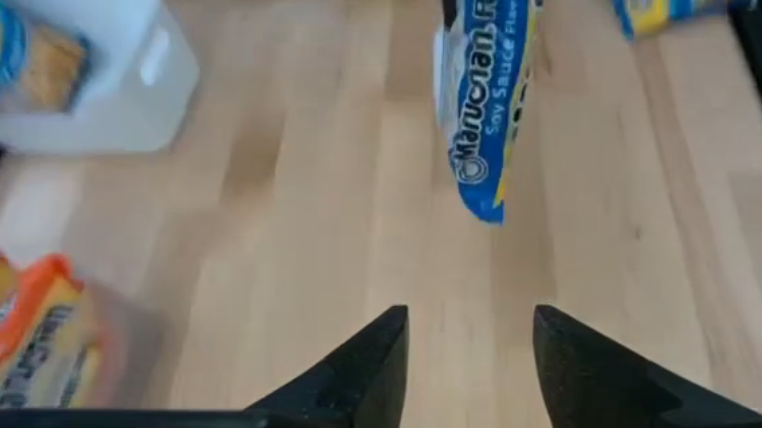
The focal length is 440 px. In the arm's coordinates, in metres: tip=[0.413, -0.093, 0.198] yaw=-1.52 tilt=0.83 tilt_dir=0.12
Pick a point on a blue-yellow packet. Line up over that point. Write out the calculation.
Blue-yellow packet: at (486, 35)
Spot straight below the gripper: (468, 416)
Error right in the picture ≈ 0.011 m
Error up in the picture ≈ 0.110 m
Picture right, in the arm's axes = (cos(yaw), sin(yaw)) = (cos(-1.52), sin(-1.52)) = (0.051, -0.999)
Picture up, in the arm's axes = (-sin(yaw), cos(yaw)) = (0.999, 0.051)
Move = error right · picture right + error up · picture up = 0.011 · (0.051, -0.999) + 0.110 · (0.999, 0.051) = (0.110, -0.005) m
New position = tip + move = (0.413, -0.093) + (0.110, -0.005) = (0.523, -0.098) m
Length of the move = √(0.110² + (-0.005)²) = 0.110 m
Lined up to begin with (within 0.02 m)? 0.110 ≥ 0.02, so no
